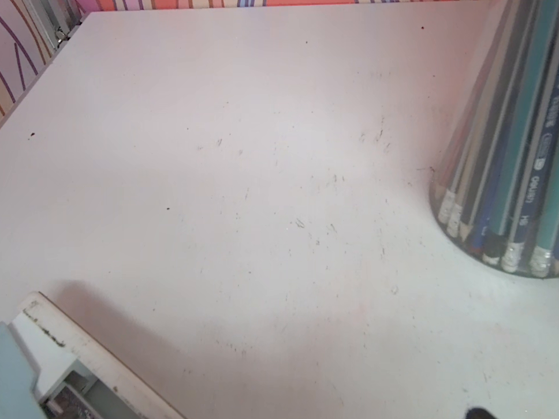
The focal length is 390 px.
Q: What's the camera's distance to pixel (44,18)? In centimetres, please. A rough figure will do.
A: about 39 centimetres
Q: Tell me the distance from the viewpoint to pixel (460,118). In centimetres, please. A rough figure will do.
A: about 18 centimetres
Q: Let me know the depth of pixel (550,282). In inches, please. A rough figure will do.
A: about 7 inches
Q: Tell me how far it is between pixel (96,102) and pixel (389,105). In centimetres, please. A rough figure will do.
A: about 22 centimetres
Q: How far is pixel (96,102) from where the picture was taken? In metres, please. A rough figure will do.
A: about 0.29 metres
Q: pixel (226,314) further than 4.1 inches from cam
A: yes
